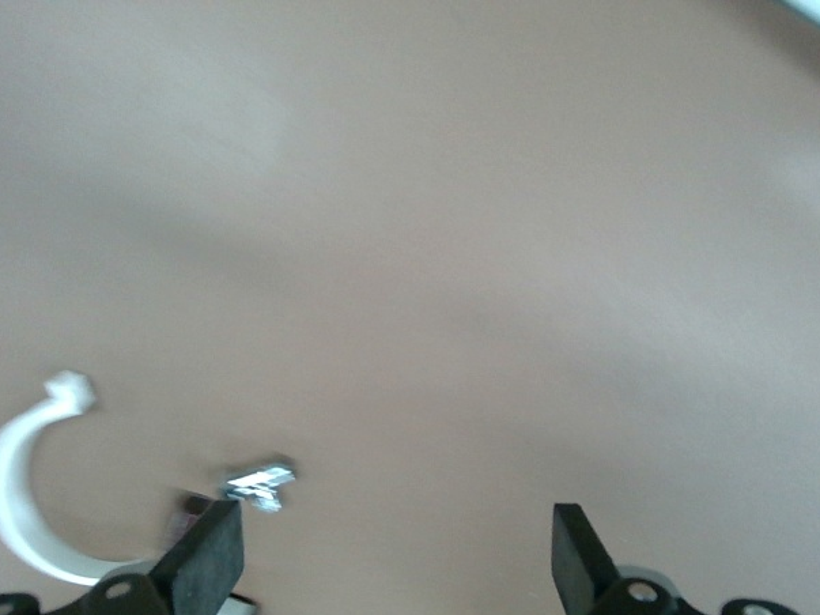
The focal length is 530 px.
(1) After a 40 cm push forward along its pointing axis, is the end effector still shy of the fitting at (260, 482)? (yes/no)
Solution: no
(2) Are my finger tips less than 70 cm off from the clip at (26, 510)? (yes/no)
Solution: yes
(3) gripper to the fitting at (260, 482): go left or go right?
Solution: left
